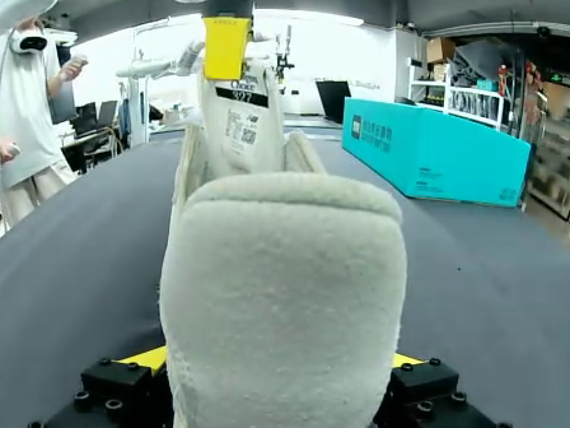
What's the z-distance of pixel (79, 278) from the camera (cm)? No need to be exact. Pixel (79, 278) is at a depth of 19 cm.
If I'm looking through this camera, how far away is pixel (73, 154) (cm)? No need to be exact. From the lens, pixel (73, 154) is about 141 cm away.
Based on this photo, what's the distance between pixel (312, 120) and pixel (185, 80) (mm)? Measured point to point, pixel (312, 120) and pixel (185, 80) are 3236 mm apart.
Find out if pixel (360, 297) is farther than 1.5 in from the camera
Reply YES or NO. YES
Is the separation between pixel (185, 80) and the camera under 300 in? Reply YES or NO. YES
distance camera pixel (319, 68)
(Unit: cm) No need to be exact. Looking through the camera, pixel (319, 68) is about 390 cm away.
